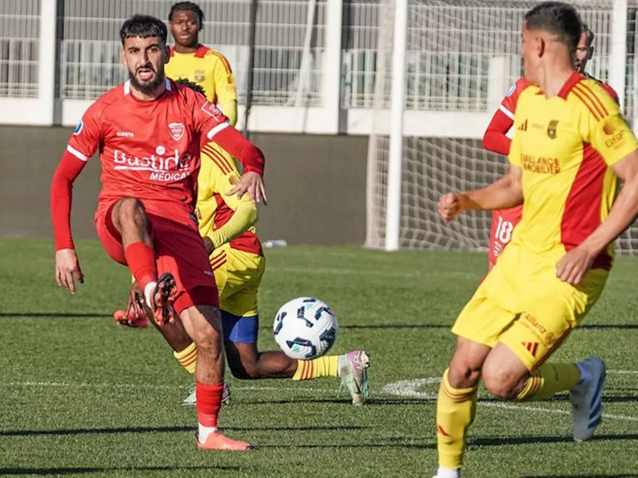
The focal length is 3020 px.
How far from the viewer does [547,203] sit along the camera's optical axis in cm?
1111

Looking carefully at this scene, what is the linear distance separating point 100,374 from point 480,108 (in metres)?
29.0

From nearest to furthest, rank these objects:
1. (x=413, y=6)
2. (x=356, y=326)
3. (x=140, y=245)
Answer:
(x=140, y=245)
(x=356, y=326)
(x=413, y=6)

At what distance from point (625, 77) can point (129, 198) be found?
89.7ft

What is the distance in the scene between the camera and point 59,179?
13.8 meters

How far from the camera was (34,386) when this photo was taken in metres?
16.9

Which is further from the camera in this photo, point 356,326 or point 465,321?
point 356,326

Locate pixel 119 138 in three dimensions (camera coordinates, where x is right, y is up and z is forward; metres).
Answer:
(-0.92, 0.46, 13.94)

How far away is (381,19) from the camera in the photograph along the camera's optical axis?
45.4m

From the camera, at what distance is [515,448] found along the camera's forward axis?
1323 centimetres

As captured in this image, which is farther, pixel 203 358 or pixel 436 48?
pixel 436 48

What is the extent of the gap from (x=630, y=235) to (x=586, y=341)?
2242cm

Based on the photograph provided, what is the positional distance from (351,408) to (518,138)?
4550mm

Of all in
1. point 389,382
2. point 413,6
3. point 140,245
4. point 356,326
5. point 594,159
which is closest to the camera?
point 594,159

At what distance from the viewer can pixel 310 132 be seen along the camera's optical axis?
46.9m

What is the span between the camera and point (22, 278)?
106 ft

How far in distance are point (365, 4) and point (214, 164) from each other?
107 feet

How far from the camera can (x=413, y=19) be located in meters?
45.8

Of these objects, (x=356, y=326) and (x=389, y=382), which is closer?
(x=389, y=382)

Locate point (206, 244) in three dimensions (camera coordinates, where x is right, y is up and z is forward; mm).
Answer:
(-573, -30, 15410)

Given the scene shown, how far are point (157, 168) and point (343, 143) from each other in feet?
107

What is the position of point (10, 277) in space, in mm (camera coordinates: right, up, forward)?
(-3318, -413, 32457)

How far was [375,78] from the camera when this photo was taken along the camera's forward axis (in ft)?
165
